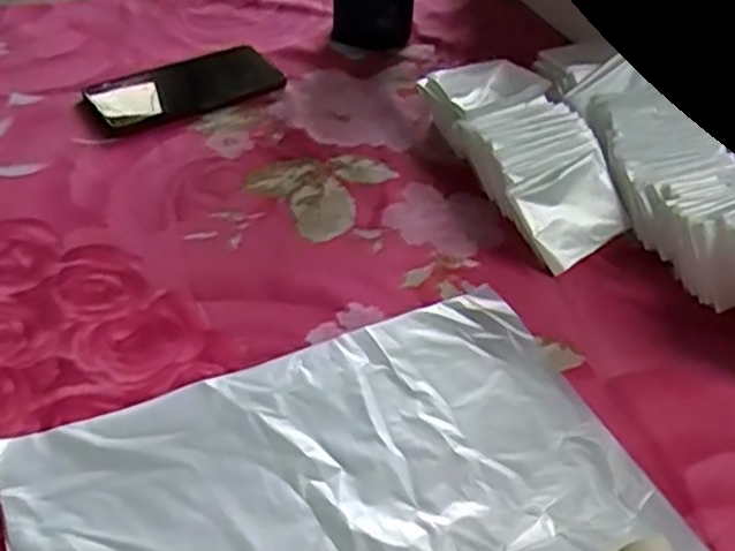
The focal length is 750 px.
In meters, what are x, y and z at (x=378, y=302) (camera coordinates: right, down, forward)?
(0.007, 0.018, 0.491)

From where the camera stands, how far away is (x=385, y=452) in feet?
1.34

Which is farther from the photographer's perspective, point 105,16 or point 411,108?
point 105,16

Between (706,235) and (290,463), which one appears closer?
(290,463)

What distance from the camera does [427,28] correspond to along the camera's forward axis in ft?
2.38

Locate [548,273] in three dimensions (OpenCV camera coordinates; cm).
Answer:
(12.4, -0.1, 51.4)

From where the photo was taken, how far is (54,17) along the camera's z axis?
2.274ft

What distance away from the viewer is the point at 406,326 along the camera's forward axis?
46.9 cm

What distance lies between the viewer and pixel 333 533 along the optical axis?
1.223 feet

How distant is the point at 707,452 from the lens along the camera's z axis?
42.3 cm

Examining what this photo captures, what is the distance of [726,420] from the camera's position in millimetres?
440

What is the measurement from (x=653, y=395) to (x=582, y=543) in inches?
4.68

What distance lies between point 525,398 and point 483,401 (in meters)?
0.03

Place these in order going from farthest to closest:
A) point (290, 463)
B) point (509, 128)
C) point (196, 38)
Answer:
point (196, 38)
point (509, 128)
point (290, 463)

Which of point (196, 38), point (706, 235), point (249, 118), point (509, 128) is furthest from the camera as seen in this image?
point (196, 38)

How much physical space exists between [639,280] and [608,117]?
0.472ft

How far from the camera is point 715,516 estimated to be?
391 mm

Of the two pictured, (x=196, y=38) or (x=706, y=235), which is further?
(x=196, y=38)

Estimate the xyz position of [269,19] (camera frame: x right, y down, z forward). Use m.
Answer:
(-0.096, -0.249, 0.728)

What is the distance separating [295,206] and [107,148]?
0.523 feet

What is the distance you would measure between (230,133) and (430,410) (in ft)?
0.97

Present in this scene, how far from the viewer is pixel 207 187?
0.55 meters
